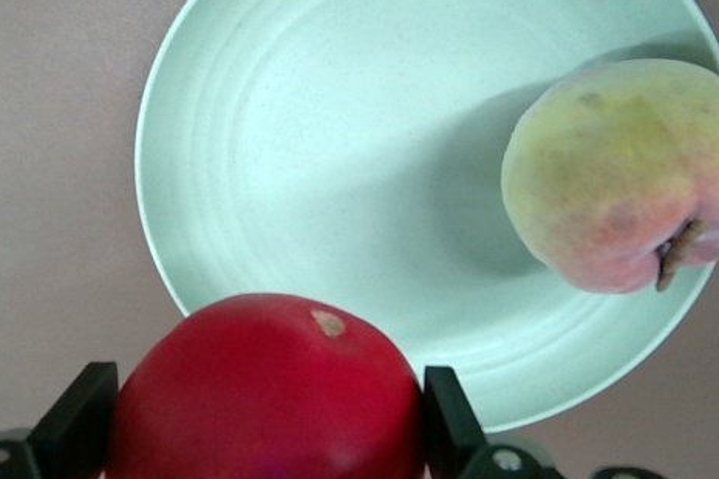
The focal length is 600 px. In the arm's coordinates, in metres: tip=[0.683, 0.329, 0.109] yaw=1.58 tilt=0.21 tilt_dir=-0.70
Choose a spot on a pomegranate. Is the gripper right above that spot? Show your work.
Pomegranate: pixel (266, 427)
Spot straight below the gripper: (319, 239)
Gap right in the picture ~ 0.006 m (measured in the arm's xy plane; from this camera angle, the point appears left of the landing spot)
Gap up in the picture ~ 0.018 m (measured in the arm's xy plane; from this camera angle, the point appears below the landing spot)
Picture right, in the arm's axes = (cos(yaw), sin(yaw)) = (cos(1.58), sin(1.58)) = (-0.009, 1.000)
Picture up, in the arm's axes = (-sin(yaw), cos(yaw)) = (-1.000, -0.009)
Move = gap right * picture right + gap up * picture up = 0.006 * (-0.009, 1.000) + 0.018 * (-1.000, -0.009) = (-0.018, 0.006) m
Goal = tip + move = (0.683, 0.329) + (-0.018, 0.006) = (0.665, 0.335) m
Distance to move = sqrt((-0.018)**2 + 0.006**2) = 0.019 m
Lined up (within 0.02 m)? 0.019 < 0.02, so yes
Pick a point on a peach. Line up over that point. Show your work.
Peach: pixel (644, 172)
Spot straight below the gripper: (319, 239)
Gap right in the picture ~ 0.102 m
Gap up in the picture ~ 0.052 m
Picture right, in the arm's axes = (cos(yaw), sin(yaw)) = (cos(1.58), sin(1.58)) = (-0.009, 1.000)
Picture up, in the arm's axes = (-sin(yaw), cos(yaw)) = (-1.000, -0.009)
Move = gap right * picture right + gap up * picture up = 0.102 * (-0.009, 1.000) + 0.052 * (-1.000, -0.009) = (-0.053, 0.102) m
Goal = tip + move = (0.683, 0.329) + (-0.053, 0.102) = (0.630, 0.431) m
Distance to move = sqrt((-0.053)**2 + 0.102**2) = 0.115 m
Already lined up (within 0.02 m)? 0.115 >= 0.02, so no
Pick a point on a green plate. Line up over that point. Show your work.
Green plate: pixel (327, 102)
Spot straight below the gripper: (319, 239)
Gap right in the picture ~ 0.004 m
Gap up in the picture ~ 0.060 m
Picture right, in the arm's axes = (cos(yaw), sin(yaw)) = (cos(1.58), sin(1.58)) = (-0.009, 1.000)
Picture up, in the arm's axes = (-sin(yaw), cos(yaw)) = (-1.000, -0.009)
Move = gap right * picture right + gap up * picture up = 0.004 * (-0.009, 1.000) + 0.060 * (-1.000, -0.009) = (-0.060, 0.003) m
Goal = tip + move = (0.683, 0.329) + (-0.060, 0.003) = (0.623, 0.332) m
Distance to move = sqrt((-0.060)**2 + 0.003**2) = 0.060 m
Already lined up (within 0.02 m)? 0.060 >= 0.02, so no
